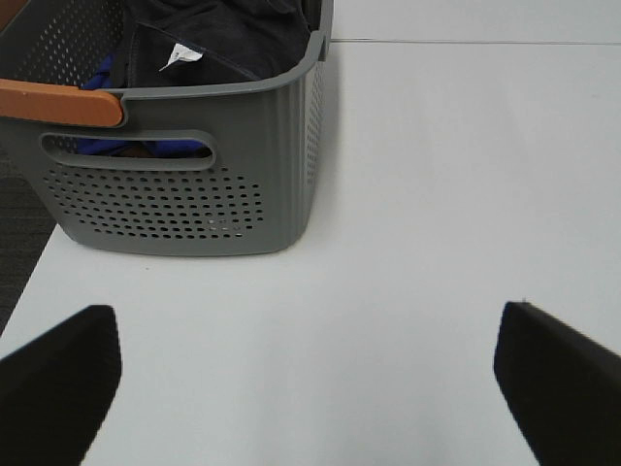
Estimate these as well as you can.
Centering the claw on the small white tag at [181, 54] means moving it 11 cm left and 5 cm up.
In the pointing direction, the distance still to close between the jaws and the small white tag at [181, 54] is 36 cm.
